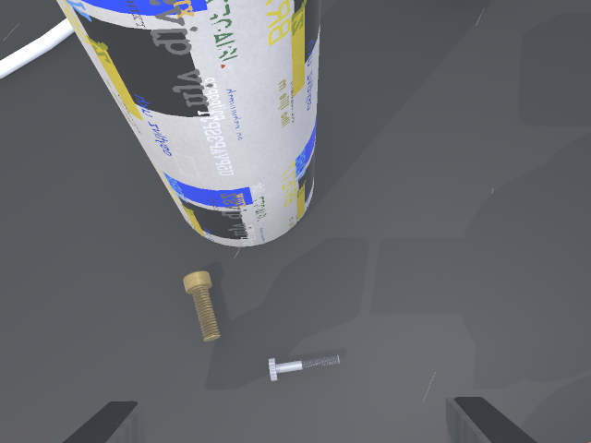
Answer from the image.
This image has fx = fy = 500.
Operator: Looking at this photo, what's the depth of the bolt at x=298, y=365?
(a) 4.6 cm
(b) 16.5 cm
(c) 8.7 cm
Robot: b
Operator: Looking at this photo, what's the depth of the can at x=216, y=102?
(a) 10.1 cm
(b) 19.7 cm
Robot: a
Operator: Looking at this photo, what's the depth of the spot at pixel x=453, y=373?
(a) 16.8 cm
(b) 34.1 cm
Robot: a
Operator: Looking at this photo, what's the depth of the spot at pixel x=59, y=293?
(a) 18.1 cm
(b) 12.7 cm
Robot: a
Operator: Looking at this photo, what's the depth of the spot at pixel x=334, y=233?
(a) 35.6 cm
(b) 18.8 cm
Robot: b
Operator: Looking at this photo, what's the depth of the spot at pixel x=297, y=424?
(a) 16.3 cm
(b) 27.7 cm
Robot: a
